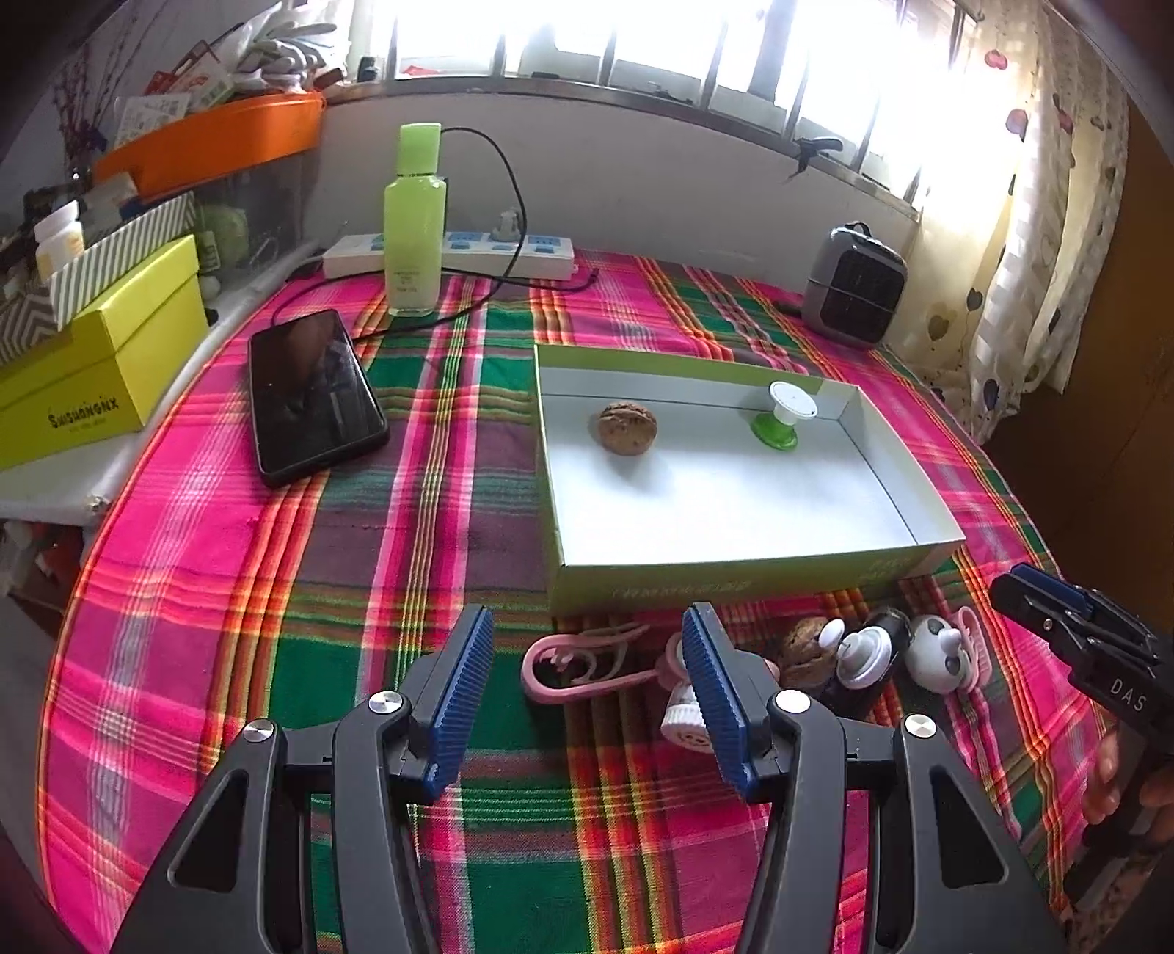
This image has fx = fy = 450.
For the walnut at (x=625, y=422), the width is 1.2 inches.
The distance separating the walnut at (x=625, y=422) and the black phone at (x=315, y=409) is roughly 6.7 inches.
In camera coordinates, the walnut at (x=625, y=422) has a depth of 8.9 inches.
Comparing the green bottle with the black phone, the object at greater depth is the green bottle.
